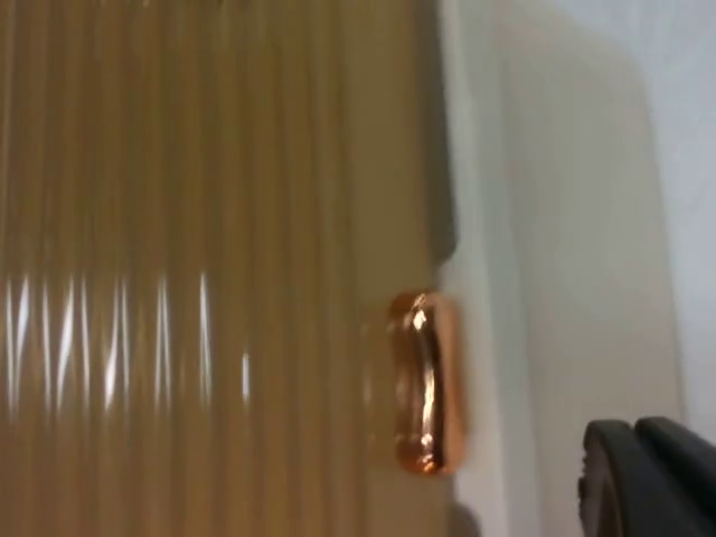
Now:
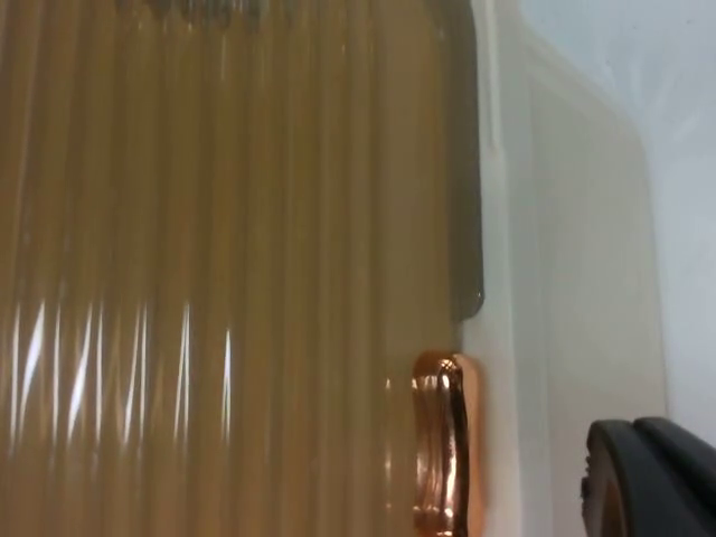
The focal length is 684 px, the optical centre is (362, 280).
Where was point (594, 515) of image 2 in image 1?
on the gripper
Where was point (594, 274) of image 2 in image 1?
[601, 212]
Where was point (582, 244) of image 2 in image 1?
[587, 181]
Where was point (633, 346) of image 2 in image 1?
[647, 283]
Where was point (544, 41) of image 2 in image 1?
out of view
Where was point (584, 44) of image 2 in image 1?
out of view
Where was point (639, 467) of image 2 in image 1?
on the gripper
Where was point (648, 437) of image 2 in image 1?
on the gripper
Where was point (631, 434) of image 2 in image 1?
on the gripper
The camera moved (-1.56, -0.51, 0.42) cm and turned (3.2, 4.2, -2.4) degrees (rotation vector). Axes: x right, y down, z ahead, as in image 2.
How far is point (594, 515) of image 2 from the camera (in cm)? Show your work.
In image 1: it moves with the camera, so can't triangulate
Estimated depth ≈ 11.5 cm
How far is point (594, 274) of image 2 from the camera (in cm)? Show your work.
In image 1: (601, 212)
Lens distortion: small
Corrected for the turn = (601, 212) rotated by (-3.2, -4.2, 2.4) degrees = (547, 260)
Disparity in x = 547 − 594 = -47 px
Pixels from centre = 547 − 362 = 185 px
Depth = (focal length × move right − pixels from centre × move ahead) ÷ disparity = (684 × (-1.56) − 185 × 0.42) ÷ (-47) = (-1067.04 − 77.7) ÷ (-47) = -1144.74 ÷ (-47) = 24.4 cm
